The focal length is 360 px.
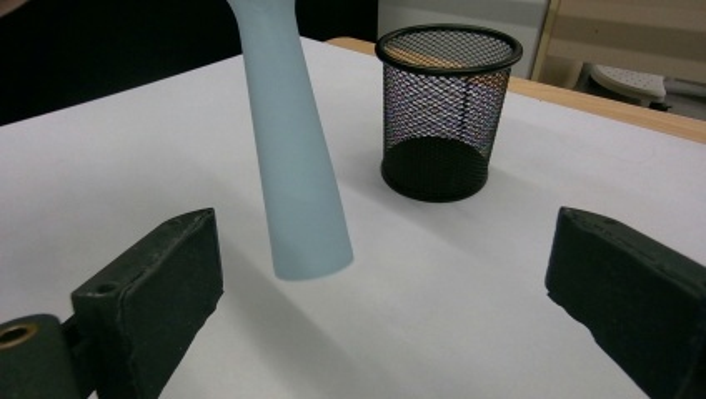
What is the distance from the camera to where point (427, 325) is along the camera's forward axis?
187 mm

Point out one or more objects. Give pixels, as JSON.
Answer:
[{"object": "brush handle", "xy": [293, 158]}]

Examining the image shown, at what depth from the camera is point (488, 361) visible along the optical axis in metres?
0.170

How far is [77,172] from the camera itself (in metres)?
0.318

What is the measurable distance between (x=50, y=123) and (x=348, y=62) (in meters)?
0.359

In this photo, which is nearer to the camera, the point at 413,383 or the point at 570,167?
the point at 413,383

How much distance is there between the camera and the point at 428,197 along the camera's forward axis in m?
0.260

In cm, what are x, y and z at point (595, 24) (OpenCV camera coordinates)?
(78.9, -57.0, 116.7)

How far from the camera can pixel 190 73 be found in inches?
19.61

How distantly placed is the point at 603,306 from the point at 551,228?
175 mm

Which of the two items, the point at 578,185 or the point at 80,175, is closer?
the point at 578,185

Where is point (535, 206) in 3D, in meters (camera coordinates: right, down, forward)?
(0.127, 0.006, 0.251)

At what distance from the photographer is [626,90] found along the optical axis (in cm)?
155.8

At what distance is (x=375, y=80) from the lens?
44.0 centimetres

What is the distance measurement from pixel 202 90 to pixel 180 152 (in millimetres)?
148

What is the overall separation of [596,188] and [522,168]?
0.053m

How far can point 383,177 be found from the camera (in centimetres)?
28.6

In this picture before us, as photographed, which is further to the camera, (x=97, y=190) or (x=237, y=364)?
(x=97, y=190)
